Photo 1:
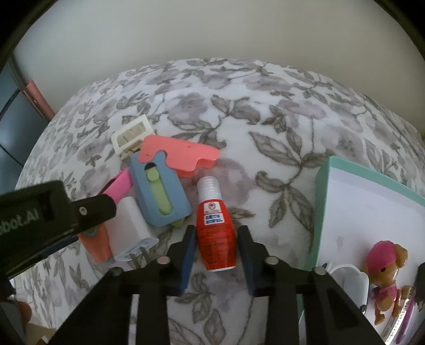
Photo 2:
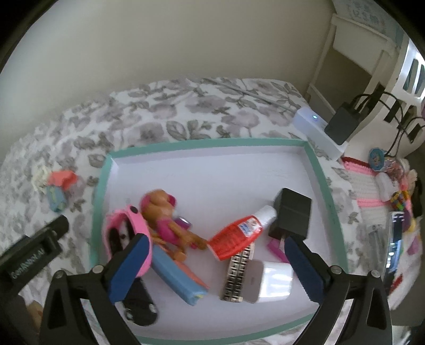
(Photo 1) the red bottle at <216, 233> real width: 3 cm
